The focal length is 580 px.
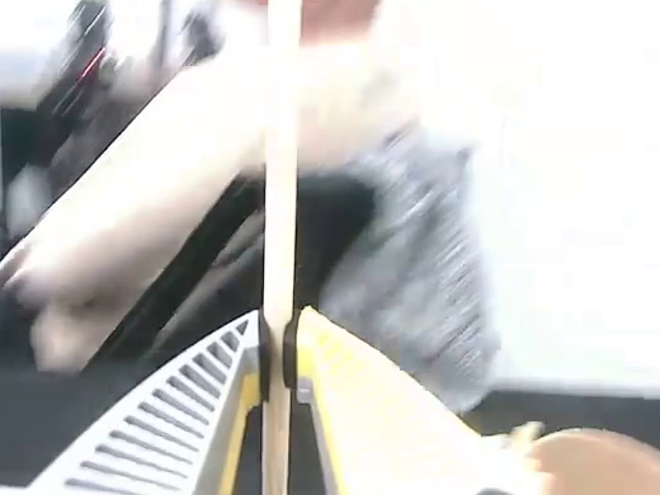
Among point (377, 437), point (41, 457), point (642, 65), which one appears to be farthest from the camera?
point (642, 65)

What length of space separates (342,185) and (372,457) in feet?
1.434

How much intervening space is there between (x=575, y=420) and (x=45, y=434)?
1.477ft

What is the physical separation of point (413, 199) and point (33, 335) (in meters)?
0.361

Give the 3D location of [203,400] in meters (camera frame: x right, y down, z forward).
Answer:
(-0.021, 0.025, 0.096)

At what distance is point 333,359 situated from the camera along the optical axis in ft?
0.365

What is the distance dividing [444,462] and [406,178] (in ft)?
1.497

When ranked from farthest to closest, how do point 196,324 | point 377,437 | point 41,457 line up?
point 196,324
point 41,457
point 377,437

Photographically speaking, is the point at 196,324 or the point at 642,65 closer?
the point at 196,324

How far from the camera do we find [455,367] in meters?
0.547

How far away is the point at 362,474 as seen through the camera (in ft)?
0.267

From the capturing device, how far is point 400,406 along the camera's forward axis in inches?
3.82

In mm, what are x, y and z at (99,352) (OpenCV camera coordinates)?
(-209, 95, 521)

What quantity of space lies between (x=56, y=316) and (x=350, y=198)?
282 millimetres

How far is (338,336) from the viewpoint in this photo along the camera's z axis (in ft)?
0.390

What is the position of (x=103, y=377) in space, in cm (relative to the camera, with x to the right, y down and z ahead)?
(-18.8, 10.8, 47.7)

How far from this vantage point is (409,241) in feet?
1.745

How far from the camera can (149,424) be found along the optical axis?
90 millimetres

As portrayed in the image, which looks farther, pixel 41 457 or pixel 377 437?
pixel 41 457

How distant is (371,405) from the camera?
0.098 meters

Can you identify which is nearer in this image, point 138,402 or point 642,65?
point 138,402

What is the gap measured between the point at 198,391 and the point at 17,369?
44.2cm

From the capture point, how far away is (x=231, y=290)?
0.546 meters
